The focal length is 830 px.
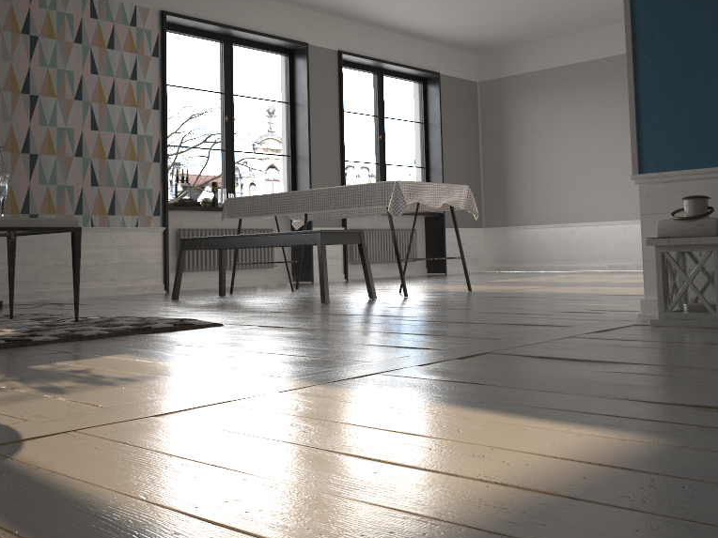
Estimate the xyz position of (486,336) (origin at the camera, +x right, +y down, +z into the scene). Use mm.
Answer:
(442, 233, 2893)

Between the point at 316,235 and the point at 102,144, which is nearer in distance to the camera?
the point at 316,235

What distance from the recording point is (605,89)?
993 centimetres

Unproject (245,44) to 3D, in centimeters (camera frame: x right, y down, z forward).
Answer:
(-119, -236, 865)

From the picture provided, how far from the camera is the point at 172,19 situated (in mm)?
7847

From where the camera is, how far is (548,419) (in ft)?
4.86

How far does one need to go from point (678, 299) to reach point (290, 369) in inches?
60.9

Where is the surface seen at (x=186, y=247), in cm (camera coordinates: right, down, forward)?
(-127, -17, 624)

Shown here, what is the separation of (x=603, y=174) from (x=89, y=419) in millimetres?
9184

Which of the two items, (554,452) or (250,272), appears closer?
(554,452)

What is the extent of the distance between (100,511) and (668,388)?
1167 mm

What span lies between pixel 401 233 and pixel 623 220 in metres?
2.70

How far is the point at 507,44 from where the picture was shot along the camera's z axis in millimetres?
10678

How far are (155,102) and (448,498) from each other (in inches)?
281

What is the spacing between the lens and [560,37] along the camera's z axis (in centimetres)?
1033

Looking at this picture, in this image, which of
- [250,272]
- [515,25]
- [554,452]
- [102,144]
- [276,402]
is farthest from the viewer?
[515,25]

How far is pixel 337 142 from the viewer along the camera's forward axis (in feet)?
30.6

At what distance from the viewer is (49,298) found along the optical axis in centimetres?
696

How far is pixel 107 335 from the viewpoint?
337 centimetres

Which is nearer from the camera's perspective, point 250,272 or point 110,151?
point 110,151

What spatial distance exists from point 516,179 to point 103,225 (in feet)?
18.5

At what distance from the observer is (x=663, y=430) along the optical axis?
1.36 meters

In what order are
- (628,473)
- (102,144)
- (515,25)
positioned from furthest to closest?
(515,25) > (102,144) > (628,473)
